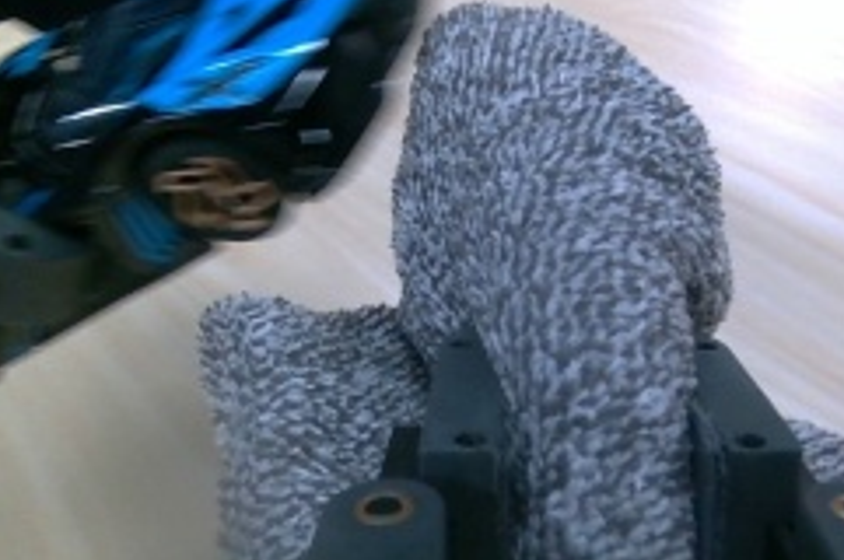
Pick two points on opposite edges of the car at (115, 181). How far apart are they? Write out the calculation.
True span ≈ 4.9 cm
Opposite edges: (35, 40), (166, 271)
Span in the image = √((166 − 35)² + (271 − 40)²) = 266 px
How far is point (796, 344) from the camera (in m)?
0.204
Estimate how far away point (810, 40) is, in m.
0.271
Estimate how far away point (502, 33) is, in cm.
10.9
